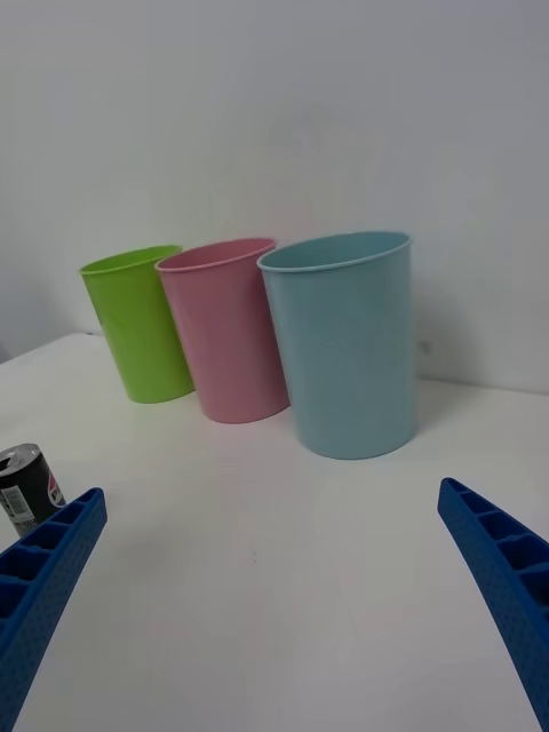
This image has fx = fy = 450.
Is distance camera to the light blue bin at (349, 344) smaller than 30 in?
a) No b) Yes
b
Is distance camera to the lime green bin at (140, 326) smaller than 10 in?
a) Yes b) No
b
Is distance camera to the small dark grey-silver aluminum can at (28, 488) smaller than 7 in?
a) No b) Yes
a
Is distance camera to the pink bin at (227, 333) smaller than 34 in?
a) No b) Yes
b
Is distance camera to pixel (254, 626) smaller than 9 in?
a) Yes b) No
b
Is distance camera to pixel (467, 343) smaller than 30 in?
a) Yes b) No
a
